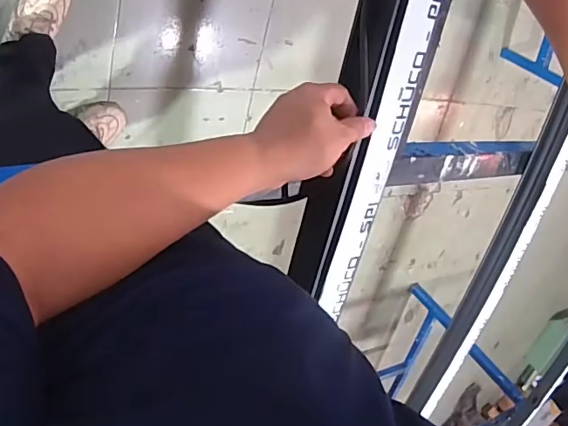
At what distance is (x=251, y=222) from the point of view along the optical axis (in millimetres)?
1780

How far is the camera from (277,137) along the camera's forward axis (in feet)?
1.394

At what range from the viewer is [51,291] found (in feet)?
0.911

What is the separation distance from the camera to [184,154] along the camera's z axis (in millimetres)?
362

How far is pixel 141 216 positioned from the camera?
33.8cm

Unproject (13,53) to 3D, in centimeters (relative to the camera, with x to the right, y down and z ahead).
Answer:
(-52.2, -30.9, 91.1)

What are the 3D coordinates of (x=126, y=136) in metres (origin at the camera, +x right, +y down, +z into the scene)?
(-0.409, -0.200, 1.350)

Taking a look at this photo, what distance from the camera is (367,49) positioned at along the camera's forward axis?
0.516m

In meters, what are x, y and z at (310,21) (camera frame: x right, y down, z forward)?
(0.073, -0.536, 1.438)

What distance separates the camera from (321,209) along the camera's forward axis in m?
0.615

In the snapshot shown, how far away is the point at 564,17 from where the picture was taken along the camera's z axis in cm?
27.3

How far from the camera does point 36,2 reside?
3.319ft
